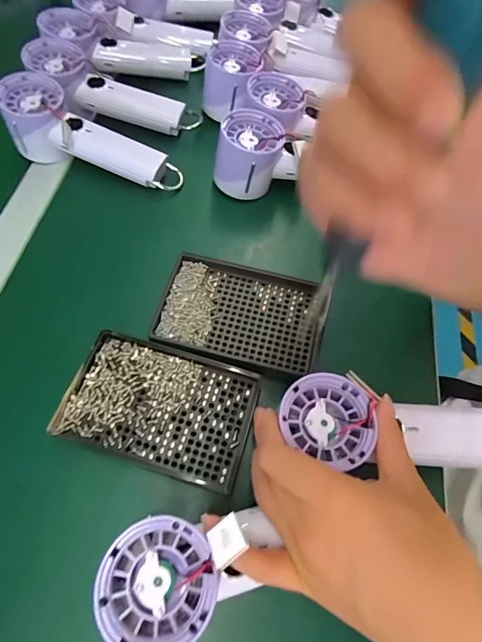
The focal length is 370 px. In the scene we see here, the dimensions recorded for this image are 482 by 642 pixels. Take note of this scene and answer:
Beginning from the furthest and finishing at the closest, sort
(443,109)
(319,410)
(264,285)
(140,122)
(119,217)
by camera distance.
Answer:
1. (119,217)
2. (140,122)
3. (264,285)
4. (319,410)
5. (443,109)

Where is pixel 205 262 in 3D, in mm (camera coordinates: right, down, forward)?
(-33, -53, 336)

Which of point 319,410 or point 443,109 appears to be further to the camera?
point 319,410

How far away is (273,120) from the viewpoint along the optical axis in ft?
1.218

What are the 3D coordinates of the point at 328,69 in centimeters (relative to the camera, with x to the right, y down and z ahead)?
(10.9, -31.3, 46.2)

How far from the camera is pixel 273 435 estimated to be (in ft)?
0.739

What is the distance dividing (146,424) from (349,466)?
0.146 meters

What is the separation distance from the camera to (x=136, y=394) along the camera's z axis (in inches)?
11.07

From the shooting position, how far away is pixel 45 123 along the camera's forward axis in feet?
1.201

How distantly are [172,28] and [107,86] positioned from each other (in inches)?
5.96

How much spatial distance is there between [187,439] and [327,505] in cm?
11.6

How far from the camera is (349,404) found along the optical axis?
25.4 cm

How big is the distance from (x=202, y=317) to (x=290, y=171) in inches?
7.22

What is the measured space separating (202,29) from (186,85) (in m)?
0.075

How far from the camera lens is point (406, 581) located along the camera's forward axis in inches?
6.79

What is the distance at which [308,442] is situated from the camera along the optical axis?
9.50 inches

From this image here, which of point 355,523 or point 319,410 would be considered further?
point 319,410

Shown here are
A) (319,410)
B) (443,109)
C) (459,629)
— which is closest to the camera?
(443,109)

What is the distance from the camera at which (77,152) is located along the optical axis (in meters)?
0.380

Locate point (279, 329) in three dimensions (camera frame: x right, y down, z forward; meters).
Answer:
(0.033, 0.008, 0.316)

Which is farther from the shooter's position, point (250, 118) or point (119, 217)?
point (119, 217)

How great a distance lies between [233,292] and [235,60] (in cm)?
28.6

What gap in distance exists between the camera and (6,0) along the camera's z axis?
1.946ft
